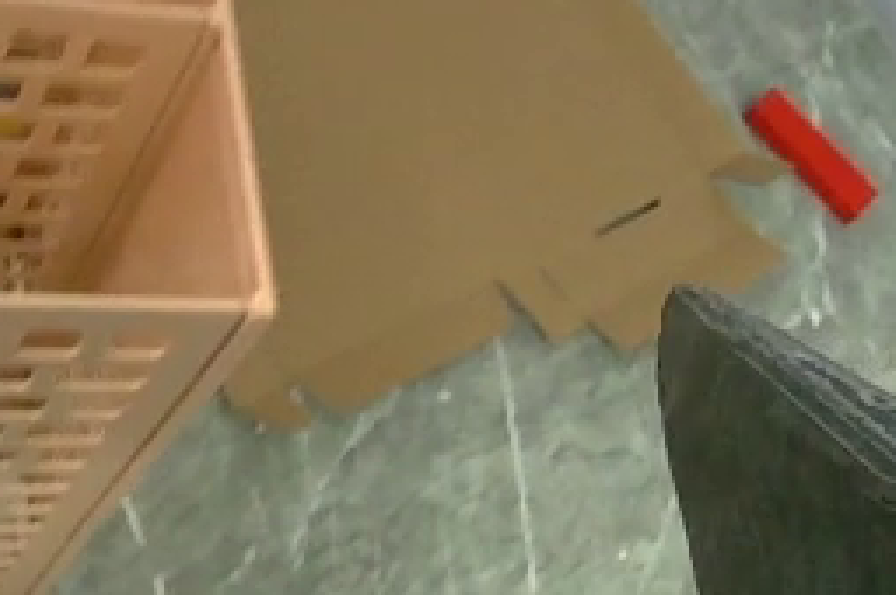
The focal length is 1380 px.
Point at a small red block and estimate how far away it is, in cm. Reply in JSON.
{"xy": [796, 141], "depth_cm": 79.7}
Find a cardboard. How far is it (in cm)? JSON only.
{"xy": [488, 141], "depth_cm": 72.8}
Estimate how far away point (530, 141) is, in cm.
73.9
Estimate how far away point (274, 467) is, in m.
0.588
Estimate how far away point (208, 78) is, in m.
0.354
